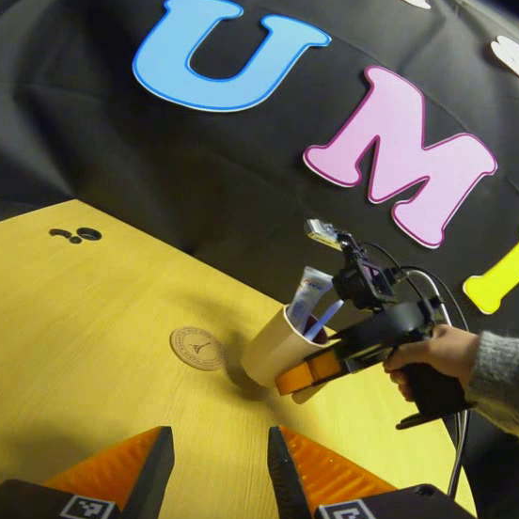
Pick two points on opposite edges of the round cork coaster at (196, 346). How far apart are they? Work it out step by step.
Real size ≈ 9.5 cm
Edge pixels: (171, 334), (224, 361)
Size in the image = √((224 - 171)² + (361 - 334)²) = 59 px
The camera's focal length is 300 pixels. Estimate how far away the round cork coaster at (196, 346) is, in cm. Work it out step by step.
Depth = focal length · real size / size in the image = 300 · 9.5 / 59 = 48.3 cm
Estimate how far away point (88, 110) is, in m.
0.472
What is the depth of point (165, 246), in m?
0.701
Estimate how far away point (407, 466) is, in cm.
40.2
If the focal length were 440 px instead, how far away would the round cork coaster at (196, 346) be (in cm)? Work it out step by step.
Depth = focal length · real size / size in the image = 440 · 9.5 / 59 = 70.8 cm
